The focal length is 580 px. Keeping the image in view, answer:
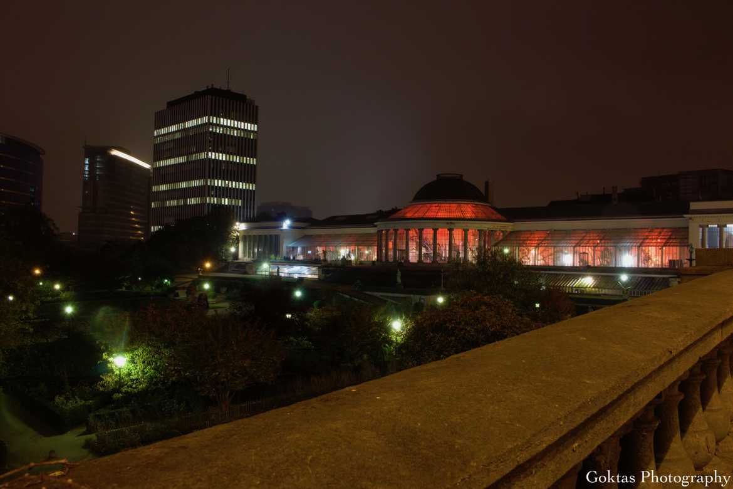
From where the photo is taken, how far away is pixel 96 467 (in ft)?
6.21

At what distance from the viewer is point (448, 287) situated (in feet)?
124

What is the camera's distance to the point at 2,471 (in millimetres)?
18375

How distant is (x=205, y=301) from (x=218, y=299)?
39.4 feet

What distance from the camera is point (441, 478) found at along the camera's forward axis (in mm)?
1844

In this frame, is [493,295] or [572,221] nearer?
[493,295]

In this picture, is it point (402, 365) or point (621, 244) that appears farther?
point (621, 244)

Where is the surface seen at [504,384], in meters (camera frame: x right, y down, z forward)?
(0.62, 0.63, 2.63)

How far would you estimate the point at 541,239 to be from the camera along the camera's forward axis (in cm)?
6650

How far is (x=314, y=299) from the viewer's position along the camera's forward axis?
1790 inches

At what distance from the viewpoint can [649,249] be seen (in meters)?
57.7

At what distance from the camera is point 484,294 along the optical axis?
30.7m

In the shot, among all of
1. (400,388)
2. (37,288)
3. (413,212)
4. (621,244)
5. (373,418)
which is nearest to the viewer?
(373,418)

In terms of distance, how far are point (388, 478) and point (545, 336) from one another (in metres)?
2.41

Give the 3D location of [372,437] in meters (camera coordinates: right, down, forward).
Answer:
(0.02, 0.68, 2.04)

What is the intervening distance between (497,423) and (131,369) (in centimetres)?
2607

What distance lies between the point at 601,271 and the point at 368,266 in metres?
26.2

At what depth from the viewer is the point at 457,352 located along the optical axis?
74.3 feet

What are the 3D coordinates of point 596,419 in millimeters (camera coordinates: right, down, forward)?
(1024, 779, 2586)

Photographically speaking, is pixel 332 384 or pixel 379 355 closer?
pixel 332 384

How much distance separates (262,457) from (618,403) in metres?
1.76

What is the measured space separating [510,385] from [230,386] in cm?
2283

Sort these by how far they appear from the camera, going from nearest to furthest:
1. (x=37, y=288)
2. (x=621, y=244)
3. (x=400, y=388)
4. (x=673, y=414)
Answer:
(x=400, y=388) → (x=673, y=414) → (x=37, y=288) → (x=621, y=244)
